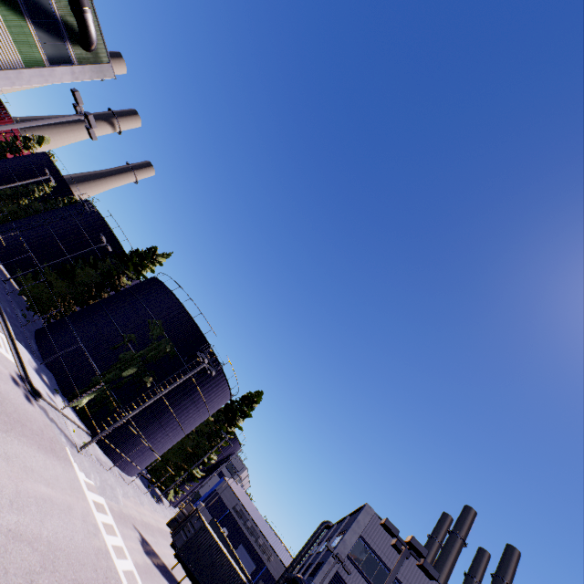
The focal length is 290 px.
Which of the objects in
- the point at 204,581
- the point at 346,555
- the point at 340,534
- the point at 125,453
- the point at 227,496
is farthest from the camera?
the point at 227,496

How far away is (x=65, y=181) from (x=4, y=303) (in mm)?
35547

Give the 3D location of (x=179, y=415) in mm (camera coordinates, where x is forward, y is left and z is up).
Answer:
(29562, 11409, -12518)

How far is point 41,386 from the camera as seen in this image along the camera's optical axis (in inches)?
795

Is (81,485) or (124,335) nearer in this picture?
(81,485)

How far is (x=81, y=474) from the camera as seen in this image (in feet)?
59.8

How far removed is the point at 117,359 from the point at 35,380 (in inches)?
280

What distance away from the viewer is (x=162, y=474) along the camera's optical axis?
3581 cm

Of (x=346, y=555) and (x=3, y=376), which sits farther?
(x=346, y=555)

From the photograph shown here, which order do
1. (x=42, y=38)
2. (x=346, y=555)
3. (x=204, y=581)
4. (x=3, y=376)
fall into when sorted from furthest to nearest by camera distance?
(x=346, y=555)
(x=204, y=581)
(x=42, y=38)
(x=3, y=376)

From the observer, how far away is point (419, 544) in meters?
11.1

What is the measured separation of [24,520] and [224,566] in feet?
64.0

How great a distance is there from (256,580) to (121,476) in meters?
50.7

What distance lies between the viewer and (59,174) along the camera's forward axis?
50500mm

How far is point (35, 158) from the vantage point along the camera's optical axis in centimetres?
5062

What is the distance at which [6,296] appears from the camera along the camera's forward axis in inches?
1074

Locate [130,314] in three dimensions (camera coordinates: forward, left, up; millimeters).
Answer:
(29297, 16159, -2243)

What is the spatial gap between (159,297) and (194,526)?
67.7 ft

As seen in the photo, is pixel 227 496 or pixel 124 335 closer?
pixel 124 335

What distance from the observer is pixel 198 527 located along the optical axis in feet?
73.9

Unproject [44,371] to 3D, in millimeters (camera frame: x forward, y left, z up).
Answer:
(22922, 19448, -6268)

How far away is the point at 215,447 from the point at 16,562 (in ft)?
104

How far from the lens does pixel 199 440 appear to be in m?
39.7
